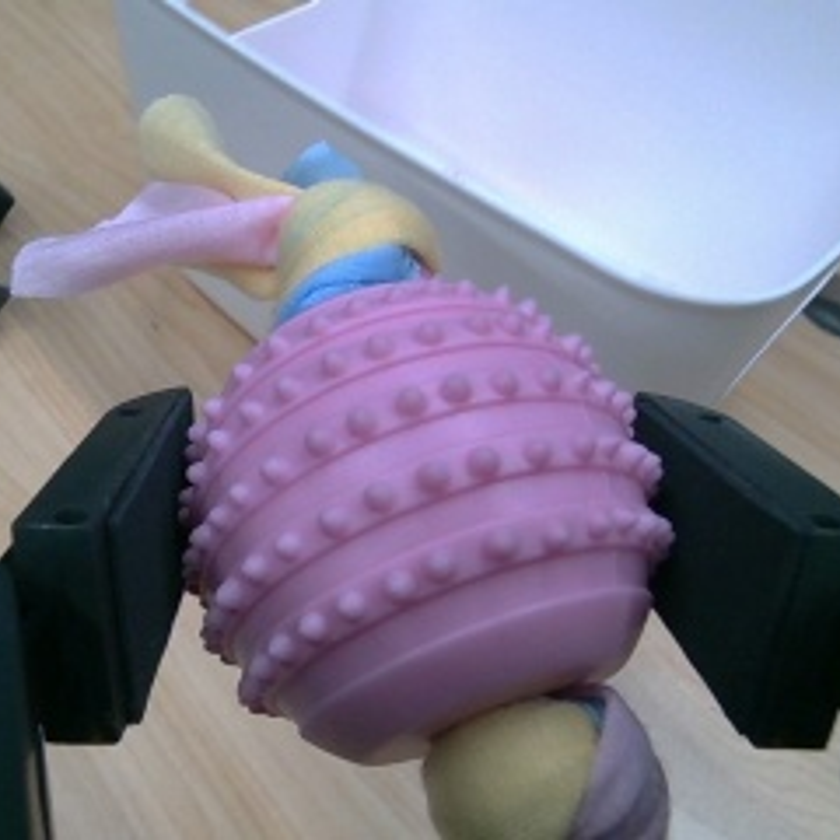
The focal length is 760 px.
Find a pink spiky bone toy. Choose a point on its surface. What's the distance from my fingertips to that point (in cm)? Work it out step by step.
Where the fingertips would meet: pixel (409, 464), depth: about 11.2 cm
Pink spiky bone toy: pixel (428, 540), depth: about 7.2 cm
Forward = object depth - fingertip depth = 7.2 - 11.2 = -4.0 cm
Right of the fingertips: about -0.1 cm
Down from the fingertips: about 0.5 cm
Straight-line distance = sqrt(forward^2 + right^2 + down^2) = sqrt((-4.0)^2 + (-0.1)^2 + 0.5^2) = 4.0 cm
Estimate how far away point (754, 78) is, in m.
0.29
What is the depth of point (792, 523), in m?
0.07
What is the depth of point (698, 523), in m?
0.08
